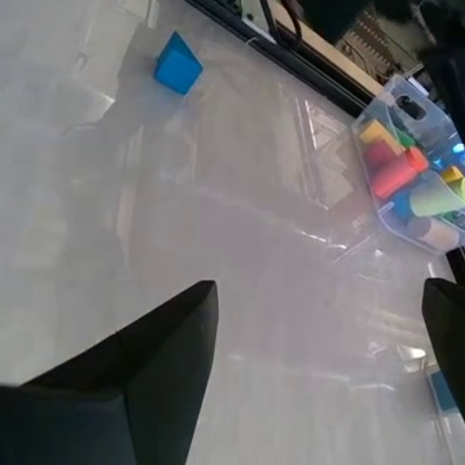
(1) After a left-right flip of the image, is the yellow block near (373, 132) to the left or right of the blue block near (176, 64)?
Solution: left
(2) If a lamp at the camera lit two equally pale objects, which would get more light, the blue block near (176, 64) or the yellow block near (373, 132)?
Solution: the blue block
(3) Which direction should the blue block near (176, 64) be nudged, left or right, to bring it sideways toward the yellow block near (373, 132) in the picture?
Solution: right
